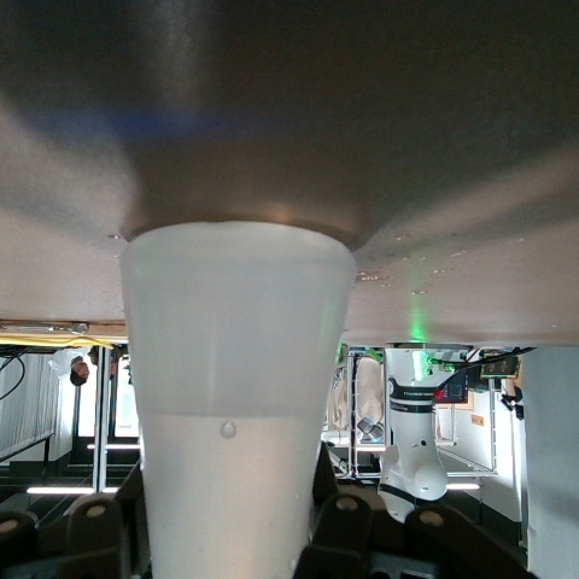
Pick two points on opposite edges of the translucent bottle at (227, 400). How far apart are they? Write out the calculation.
Real size ≈ 5.0 cm
Edges: (136, 400), (326, 400)
Apparent size = 326 - 136 = 190 px
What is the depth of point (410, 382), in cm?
125.5
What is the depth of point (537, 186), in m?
0.089
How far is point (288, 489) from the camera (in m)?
0.117
